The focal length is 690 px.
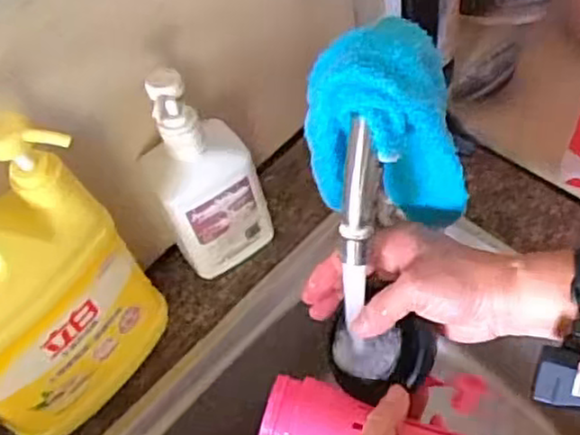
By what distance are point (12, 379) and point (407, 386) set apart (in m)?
0.254

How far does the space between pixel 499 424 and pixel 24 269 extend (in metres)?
0.479

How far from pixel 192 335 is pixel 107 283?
4.85 inches

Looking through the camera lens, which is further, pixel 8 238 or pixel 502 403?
pixel 502 403

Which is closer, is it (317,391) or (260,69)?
(317,391)

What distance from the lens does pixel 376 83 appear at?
14.35 inches

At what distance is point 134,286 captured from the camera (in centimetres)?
52.0

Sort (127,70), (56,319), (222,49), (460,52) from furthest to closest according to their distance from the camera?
(460,52) → (222,49) → (127,70) → (56,319)

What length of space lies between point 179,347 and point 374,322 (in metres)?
0.230

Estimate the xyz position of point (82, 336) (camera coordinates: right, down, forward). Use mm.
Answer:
(-141, 83, 490)

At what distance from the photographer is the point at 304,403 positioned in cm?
40.7

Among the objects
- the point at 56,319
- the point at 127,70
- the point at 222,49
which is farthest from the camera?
the point at 222,49

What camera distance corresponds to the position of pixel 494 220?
0.615 m

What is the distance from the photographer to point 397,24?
1.292 ft

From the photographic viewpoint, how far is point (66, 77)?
48.6cm

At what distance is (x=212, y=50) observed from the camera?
592mm

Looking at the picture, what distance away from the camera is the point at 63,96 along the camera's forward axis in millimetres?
492

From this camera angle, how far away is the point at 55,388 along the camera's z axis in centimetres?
49.7

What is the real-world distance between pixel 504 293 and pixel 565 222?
0.267 m

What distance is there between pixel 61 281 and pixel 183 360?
0.160m

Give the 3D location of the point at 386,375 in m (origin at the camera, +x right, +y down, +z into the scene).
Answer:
(0.060, 0.098, 0.418)

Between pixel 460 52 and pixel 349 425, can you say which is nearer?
pixel 349 425

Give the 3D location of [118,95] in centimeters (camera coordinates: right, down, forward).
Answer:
(-12.1, -8.7, 52.7)
